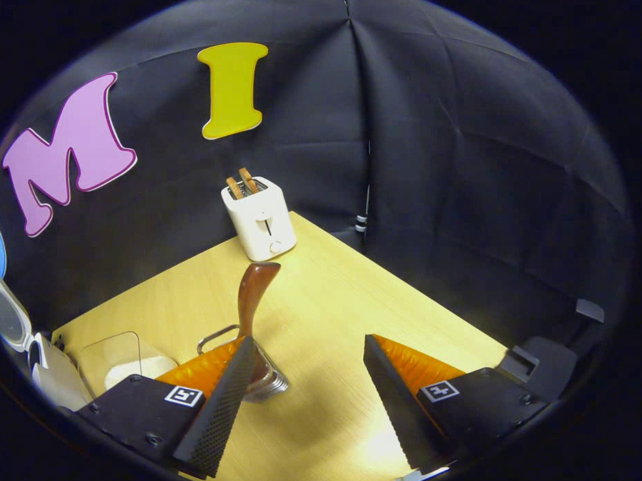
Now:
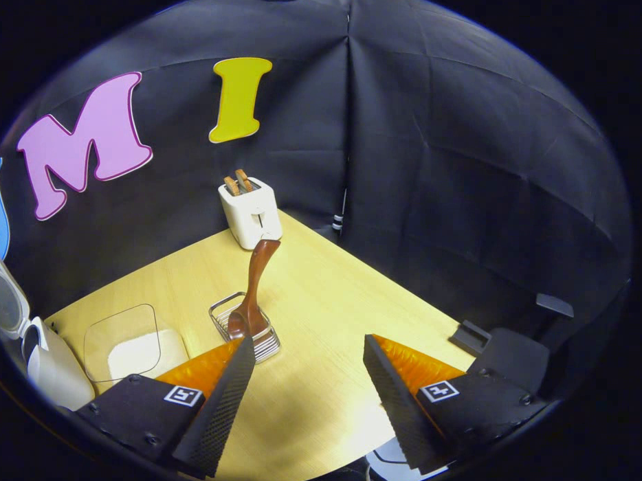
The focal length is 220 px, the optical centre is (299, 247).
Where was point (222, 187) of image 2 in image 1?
[225, 190]
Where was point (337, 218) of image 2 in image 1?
[361, 218]
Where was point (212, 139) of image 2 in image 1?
[207, 136]
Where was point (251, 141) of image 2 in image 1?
[254, 136]
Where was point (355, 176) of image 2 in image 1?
[378, 171]
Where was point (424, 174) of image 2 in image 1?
[458, 165]
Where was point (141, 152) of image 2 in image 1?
[124, 156]
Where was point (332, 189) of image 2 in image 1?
[353, 185]
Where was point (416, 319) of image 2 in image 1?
[454, 348]
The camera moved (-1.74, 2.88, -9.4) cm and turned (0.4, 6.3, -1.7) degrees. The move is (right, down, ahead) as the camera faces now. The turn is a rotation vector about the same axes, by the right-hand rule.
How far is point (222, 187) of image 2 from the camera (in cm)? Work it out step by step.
In image 1: (225, 190)
Lens distortion: too large to triangulate
Estimated depth ≈ 61.7 cm
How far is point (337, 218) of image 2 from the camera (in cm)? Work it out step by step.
In image 1: (361, 218)
Lens distortion: small
Without the rotation = (361, 218) rotated by (-0.4, -6.3, 1.7) degrees = (336, 222)
Parallax in y = 222 - 218 = 4 px, too small to triangulate
Estimated depth ≈ 85.7 cm
